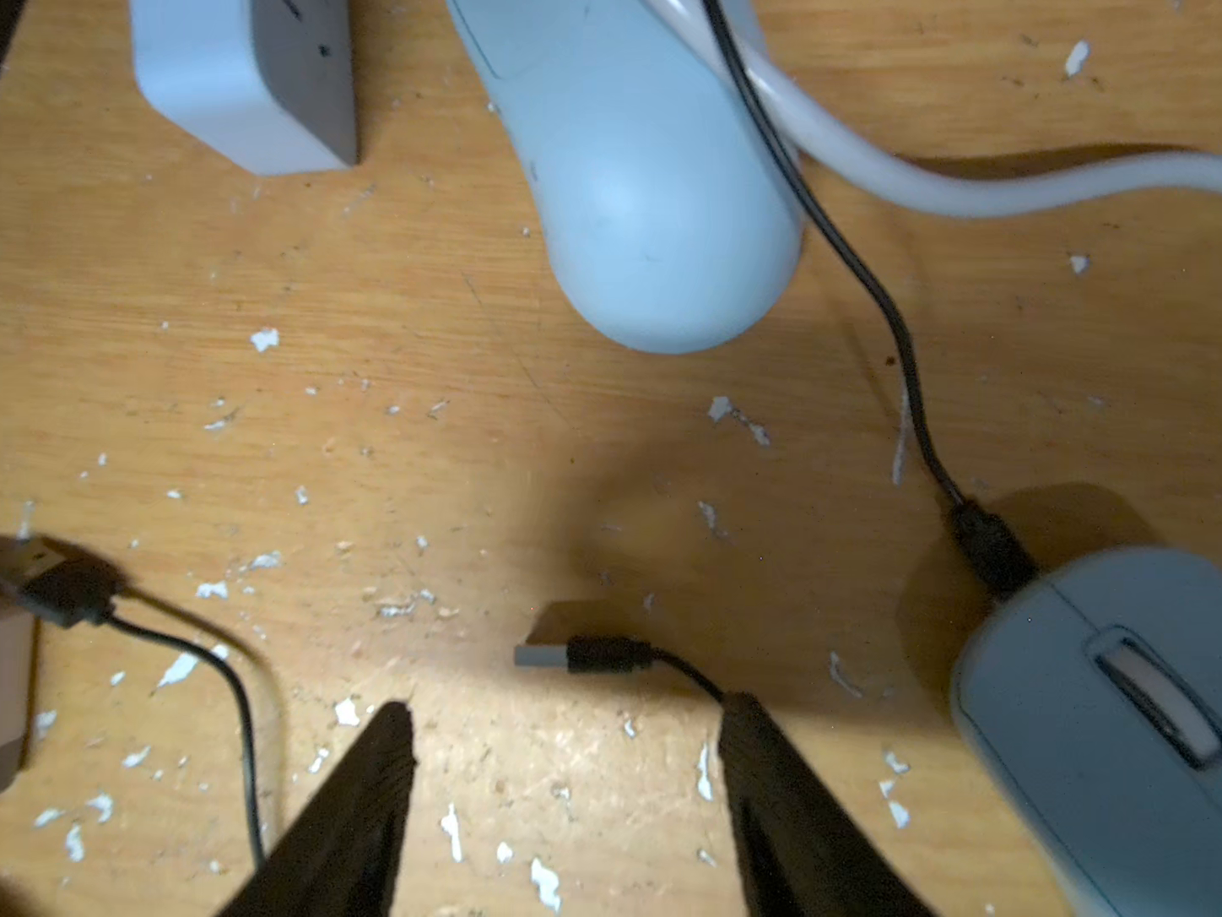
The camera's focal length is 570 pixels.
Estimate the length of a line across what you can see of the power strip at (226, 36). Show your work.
Real size ≈ 5.0 cm
Opposite edges: (133, 43), (349, 29)
Size in the image = √((349 − 133)² + (43 − 29)²) = 216 px
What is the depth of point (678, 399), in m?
0.138
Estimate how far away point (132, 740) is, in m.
0.147
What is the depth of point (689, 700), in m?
0.134
